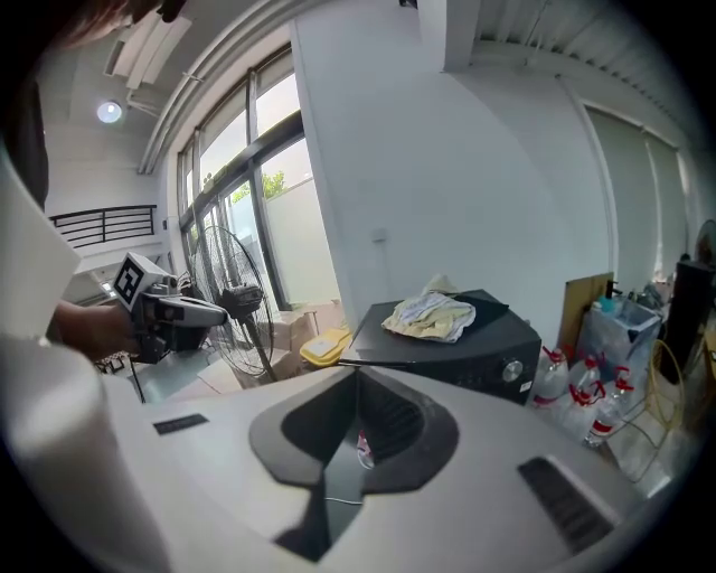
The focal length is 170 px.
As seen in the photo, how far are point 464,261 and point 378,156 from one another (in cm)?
88.9

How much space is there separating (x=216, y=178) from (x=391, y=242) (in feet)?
8.660

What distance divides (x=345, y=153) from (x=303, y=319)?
1.424m

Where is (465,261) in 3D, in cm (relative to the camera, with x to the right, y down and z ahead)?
(68.9, -13.8, 95.5)

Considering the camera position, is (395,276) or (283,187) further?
(283,187)

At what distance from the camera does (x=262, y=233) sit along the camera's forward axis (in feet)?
5.821

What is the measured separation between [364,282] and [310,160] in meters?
1.029

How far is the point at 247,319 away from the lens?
2.698 feet

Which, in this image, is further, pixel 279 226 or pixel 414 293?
pixel 279 226

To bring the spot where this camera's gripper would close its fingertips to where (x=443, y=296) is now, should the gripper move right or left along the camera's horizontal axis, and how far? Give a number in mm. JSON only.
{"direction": "right", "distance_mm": 354}

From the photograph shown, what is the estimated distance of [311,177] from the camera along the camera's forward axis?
1.481m

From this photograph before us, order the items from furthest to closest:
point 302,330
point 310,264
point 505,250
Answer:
point 310,264 → point 302,330 → point 505,250

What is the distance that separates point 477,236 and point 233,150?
2.992 meters

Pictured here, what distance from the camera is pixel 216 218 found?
207.4 cm

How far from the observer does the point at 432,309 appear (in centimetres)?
56.2

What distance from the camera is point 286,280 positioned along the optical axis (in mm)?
1865

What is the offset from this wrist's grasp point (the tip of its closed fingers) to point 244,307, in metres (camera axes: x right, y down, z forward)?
(-0.585, 0.074, 0.683)

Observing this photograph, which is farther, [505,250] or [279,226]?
[279,226]

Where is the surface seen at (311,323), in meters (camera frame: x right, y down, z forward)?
(-0.446, 0.402, 1.602)

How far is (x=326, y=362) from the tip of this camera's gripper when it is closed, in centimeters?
104.4

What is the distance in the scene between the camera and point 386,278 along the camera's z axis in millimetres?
1151

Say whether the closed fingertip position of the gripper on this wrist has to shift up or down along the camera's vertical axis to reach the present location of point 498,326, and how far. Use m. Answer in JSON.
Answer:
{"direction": "down", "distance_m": 0.084}

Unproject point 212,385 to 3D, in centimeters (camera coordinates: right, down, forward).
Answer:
(-176.3, 124.8, 148.3)

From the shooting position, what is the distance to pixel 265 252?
1.820 meters

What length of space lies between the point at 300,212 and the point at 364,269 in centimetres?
98.2

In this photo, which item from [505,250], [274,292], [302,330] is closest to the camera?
[505,250]

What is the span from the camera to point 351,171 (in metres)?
1.049
